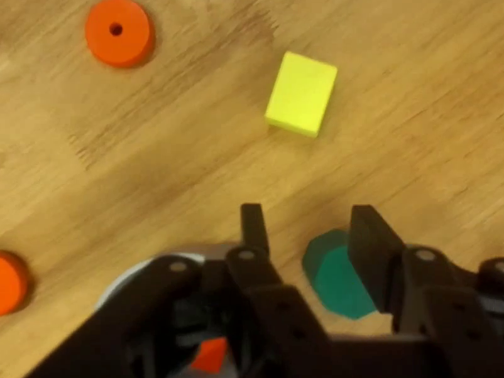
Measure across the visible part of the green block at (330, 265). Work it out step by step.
Actual size ≈ 4.6 cm
Edges: (319, 235), (350, 318)
Size in the image = √((350 − 319)² + (318 − 235)²) = 89 px
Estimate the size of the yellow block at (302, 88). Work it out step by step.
Actual size ≈ 3.7 cm
Edges: (289, 129), (312, 59)
Size in the image = √((312 − 289)² + (129 − 59)²) = 74 px
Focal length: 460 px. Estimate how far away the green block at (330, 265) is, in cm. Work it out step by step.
Depth = focal length × actual size / size in the image = 460 × 4.6 / 89 = 23.8 cm
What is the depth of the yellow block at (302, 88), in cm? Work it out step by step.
Depth = focal length × actual size / size in the image = 460 × 3.7 / 74 = 23.0 cm
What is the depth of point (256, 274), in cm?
11.5
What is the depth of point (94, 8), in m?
0.25
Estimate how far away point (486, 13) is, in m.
0.26
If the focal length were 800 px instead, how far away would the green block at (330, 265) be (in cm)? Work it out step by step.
Depth = focal length × actual size / size in the image = 800 × 4.6 / 89 = 41.3 cm
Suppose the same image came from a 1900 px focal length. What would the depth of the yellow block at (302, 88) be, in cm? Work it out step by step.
Depth = focal length × actual size / size in the image = 1900 × 3.7 / 74 = 95.0 cm
